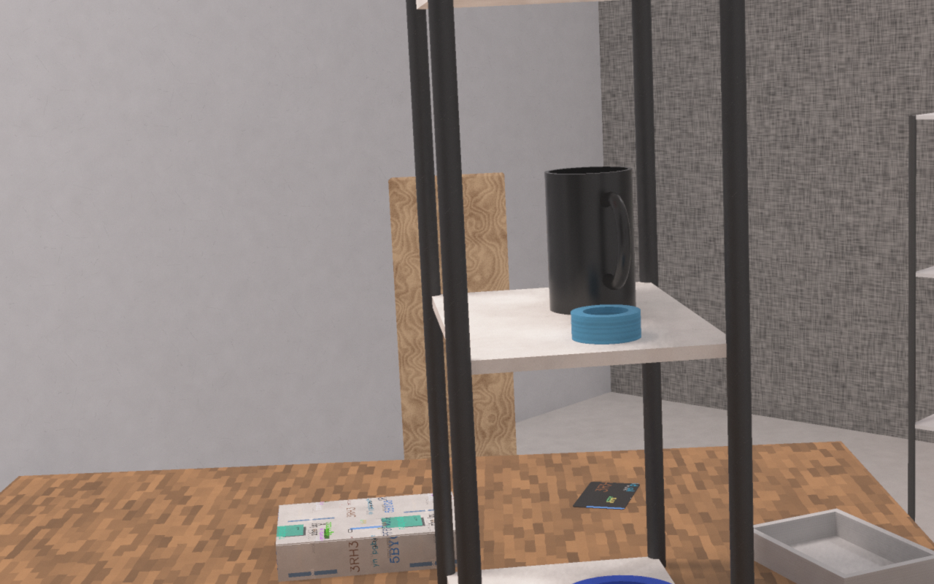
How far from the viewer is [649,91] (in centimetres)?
118.7

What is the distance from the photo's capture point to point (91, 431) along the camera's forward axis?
3.93 metres

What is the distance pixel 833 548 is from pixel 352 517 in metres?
0.44

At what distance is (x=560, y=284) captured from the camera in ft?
3.55

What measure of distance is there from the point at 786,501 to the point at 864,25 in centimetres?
354.5

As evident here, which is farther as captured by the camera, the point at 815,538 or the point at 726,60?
the point at 815,538

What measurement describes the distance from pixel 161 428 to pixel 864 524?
3094mm

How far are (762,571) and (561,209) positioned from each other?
39.8 cm

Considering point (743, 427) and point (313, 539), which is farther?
point (313, 539)

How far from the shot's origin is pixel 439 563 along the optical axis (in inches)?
48.73

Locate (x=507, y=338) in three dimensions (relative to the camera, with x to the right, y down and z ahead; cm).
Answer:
(2.9, 3.3, 100.3)

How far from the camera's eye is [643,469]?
1555 millimetres

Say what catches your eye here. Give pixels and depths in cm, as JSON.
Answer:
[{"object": "mug", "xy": [589, 237], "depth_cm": 106.4}, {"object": "card", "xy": [606, 496], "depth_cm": 146.7}]

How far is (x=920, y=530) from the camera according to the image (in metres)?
1.32

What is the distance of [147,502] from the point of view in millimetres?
1525

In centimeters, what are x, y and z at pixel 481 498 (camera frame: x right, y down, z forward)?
(1.6, 21.7, 148.3)

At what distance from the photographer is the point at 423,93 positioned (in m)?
1.17

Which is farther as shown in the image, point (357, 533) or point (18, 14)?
point (18, 14)
